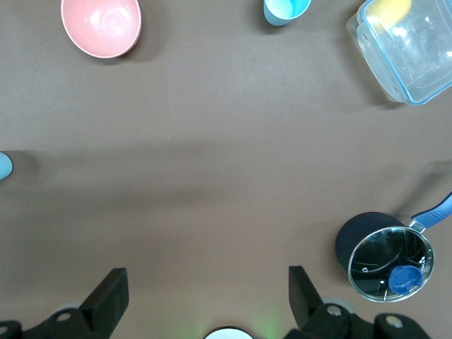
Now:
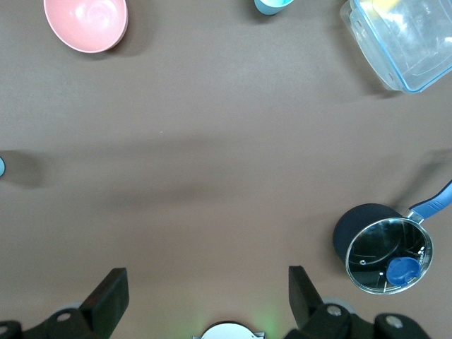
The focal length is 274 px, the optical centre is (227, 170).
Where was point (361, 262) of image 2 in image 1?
[364, 269]
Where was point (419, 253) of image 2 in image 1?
[420, 262]
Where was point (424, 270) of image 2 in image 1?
[425, 279]
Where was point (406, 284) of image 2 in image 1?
[407, 292]
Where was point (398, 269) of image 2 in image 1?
[400, 277]
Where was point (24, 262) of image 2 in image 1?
[27, 262]
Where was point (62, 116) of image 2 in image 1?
[72, 119]
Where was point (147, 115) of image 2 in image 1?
[156, 120]
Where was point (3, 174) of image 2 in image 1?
[11, 174]
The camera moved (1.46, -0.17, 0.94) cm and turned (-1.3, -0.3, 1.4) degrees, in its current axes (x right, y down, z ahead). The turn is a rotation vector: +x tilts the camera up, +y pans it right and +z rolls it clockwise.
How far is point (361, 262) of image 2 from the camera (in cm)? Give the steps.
Match in image 1: (364, 269)
Lens distortion: small
With the camera's turn undone = (364, 269) rotated by (1.3, 0.3, -1.4) degrees = (367, 259)
Disparity in x = 367 − 361 = 6 px, too small to triangulate
Estimated depth ≈ 58.3 cm
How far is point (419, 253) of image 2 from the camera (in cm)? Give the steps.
Match in image 1: (420, 262)
Lens distortion: small
With the camera's turn undone = (420, 262) rotated by (1.3, 0.3, -1.4) degrees = (423, 251)
Disparity in x = 423 − 419 = 4 px, too small to triangulate
Estimated depth ≈ 55.4 cm
